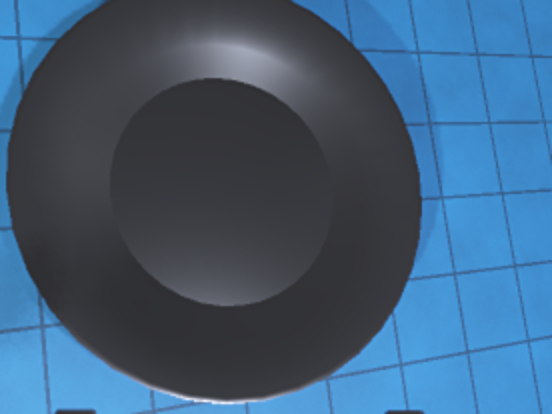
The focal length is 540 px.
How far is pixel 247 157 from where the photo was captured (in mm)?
319

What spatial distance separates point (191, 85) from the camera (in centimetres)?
31.4

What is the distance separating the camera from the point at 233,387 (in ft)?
0.892

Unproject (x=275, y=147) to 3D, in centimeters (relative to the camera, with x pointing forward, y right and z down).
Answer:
(32.7, -0.1, -3.5)

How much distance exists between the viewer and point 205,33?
12.34 inches

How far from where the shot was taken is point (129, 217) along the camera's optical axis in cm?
28.6

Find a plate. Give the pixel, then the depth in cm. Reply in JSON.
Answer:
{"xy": [213, 191], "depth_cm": 30.7}

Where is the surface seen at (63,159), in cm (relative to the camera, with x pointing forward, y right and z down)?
(27.0, -10.8, -2.4)

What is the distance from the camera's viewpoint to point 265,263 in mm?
310

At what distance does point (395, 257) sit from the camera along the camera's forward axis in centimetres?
32.4

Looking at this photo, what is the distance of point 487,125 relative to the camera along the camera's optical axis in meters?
0.397
